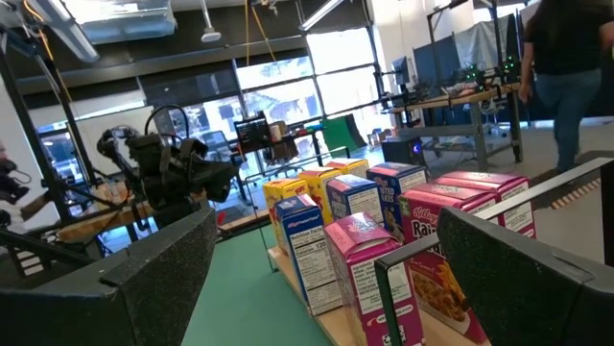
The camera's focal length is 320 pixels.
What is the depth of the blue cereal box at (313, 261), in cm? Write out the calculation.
True size ≈ 13.4 cm
Endpoints: (293, 197), (329, 309)
Apparent size = √((329 - 293)² + (309 - 197)²) = 118 px
Distance = focal length × true size / apparent size = 320 × 13.4 / 118 = 36.3 cm
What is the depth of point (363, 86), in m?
4.416
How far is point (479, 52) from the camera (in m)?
3.267
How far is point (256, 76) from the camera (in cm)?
417.6
